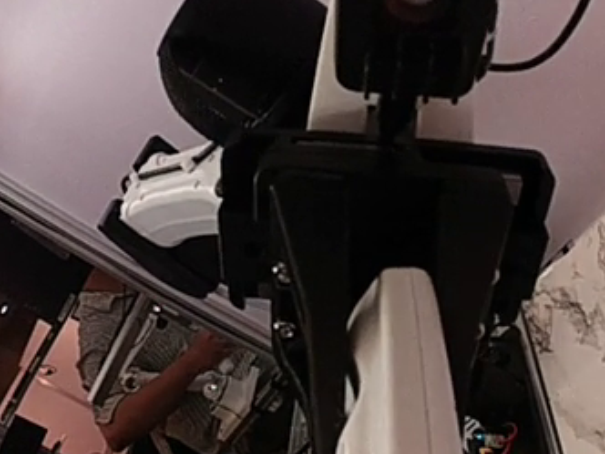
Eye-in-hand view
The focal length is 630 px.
What distance separates the surface at (582, 341) from the camera?
Options: 587 mm | 273 mm
=> 587 mm
What's the straight distance from the surface at (55, 294) over to the surface at (208, 385)?
Options: 311 mm | 149 mm | 1347 mm | 647 mm
=> 647 mm
What's the camera depth reading for the surface at (208, 385)?
Options: 1532 mm | 2234 mm | 721 mm | 1051 mm
=> 1532 mm
How far into the scene is the surface at (30, 411), counting from the camera?
Options: 7340 mm | 5170 mm | 3641 mm | 2565 mm
=> 3641 mm
What's the depth to the surface at (314, 110)?
Options: 135 mm | 265 mm | 189 mm
=> 189 mm
The surface at (296, 325) — depth?
Options: 97 mm | 185 mm | 50 mm | 354 mm
=> 185 mm
